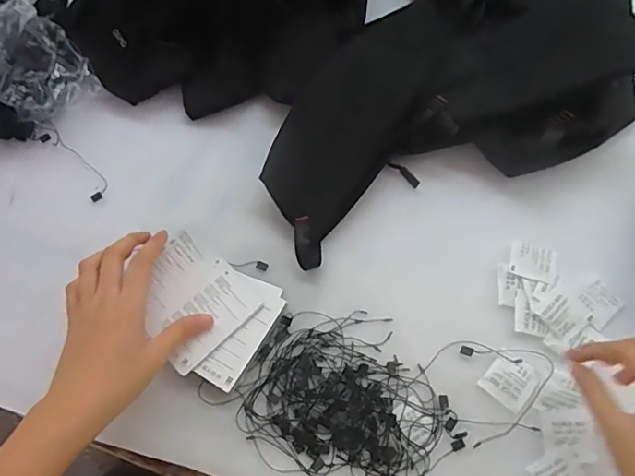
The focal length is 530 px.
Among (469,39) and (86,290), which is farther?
(469,39)

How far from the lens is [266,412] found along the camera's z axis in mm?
436

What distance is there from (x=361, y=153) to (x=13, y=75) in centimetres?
34.7

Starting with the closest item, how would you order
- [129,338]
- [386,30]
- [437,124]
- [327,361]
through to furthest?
1. [129,338]
2. [327,361]
3. [437,124]
4. [386,30]

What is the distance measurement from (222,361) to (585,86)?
1.348 ft

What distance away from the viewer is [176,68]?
554 millimetres

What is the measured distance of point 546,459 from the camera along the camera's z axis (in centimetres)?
42.3

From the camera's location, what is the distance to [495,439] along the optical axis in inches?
16.96

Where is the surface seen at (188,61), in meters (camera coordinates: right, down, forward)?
(-0.133, -0.182, 0.545)

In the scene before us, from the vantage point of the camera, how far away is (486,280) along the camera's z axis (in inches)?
19.08

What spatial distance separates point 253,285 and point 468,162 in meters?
0.245

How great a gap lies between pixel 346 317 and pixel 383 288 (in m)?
0.044

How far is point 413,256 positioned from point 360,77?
175mm

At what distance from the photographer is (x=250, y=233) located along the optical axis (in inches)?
20.08

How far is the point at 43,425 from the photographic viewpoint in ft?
1.174

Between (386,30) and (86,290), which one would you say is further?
(386,30)

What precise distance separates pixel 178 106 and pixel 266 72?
10.0cm

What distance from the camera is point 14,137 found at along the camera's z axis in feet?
1.775

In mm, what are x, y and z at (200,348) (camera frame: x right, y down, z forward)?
(-98, 92, 442)

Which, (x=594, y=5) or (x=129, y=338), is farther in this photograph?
(x=594, y=5)

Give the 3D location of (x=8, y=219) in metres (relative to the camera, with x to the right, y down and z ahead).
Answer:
(-0.302, -0.019, 0.515)

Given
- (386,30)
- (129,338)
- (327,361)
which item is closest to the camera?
(129,338)

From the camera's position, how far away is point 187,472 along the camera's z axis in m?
0.425
